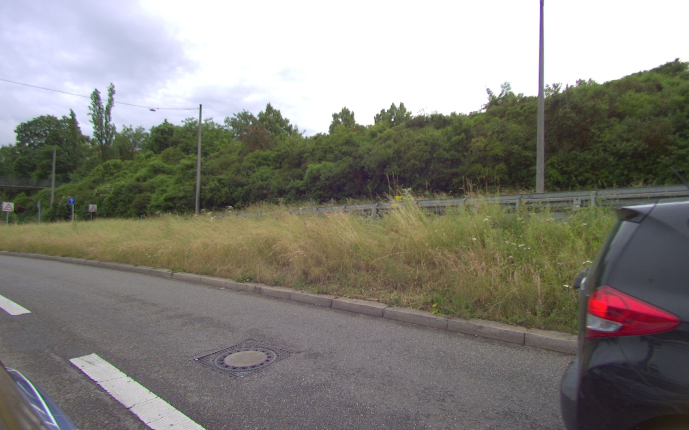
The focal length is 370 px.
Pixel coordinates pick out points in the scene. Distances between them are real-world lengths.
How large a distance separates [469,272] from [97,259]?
12.8 m

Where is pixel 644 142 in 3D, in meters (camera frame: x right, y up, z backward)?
(14.27, 3.37, -18.07)

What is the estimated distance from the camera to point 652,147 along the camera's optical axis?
18140mm

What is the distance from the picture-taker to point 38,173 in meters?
69.9

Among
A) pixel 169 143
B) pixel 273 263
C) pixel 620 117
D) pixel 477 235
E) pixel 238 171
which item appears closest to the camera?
pixel 477 235

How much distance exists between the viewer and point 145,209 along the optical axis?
140 feet

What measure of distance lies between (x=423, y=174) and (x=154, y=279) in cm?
1952

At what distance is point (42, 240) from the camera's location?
52.5 feet

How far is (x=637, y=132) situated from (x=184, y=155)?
52.2 meters

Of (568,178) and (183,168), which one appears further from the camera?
(183,168)

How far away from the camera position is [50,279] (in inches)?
376

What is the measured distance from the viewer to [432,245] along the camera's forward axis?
278 inches

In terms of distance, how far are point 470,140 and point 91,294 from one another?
73.8ft

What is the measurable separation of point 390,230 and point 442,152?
57.1ft

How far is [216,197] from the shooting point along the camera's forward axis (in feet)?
114

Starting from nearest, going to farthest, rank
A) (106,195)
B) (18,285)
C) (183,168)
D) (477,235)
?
1. (477,235)
2. (18,285)
3. (183,168)
4. (106,195)

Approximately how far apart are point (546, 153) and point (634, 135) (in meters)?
3.81

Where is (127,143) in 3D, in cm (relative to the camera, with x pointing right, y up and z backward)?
(-4561, 1467, -7763)

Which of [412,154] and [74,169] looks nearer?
[412,154]

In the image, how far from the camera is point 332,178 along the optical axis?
30040mm

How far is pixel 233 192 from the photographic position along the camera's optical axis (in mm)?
34575

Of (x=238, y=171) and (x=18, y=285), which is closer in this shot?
(x=18, y=285)

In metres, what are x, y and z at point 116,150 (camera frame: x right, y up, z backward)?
(-41.52, 11.49, -67.58)
